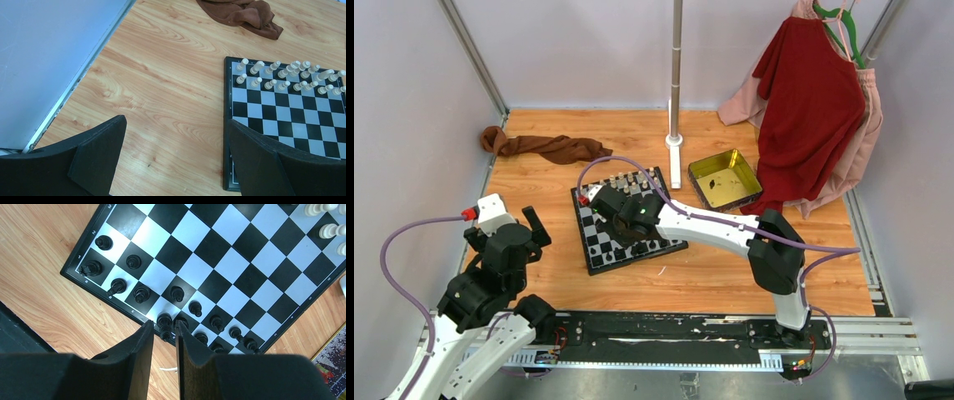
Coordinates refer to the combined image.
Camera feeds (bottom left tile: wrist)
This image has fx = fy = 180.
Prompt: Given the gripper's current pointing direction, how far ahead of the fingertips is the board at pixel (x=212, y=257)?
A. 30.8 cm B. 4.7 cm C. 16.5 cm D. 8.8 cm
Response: D

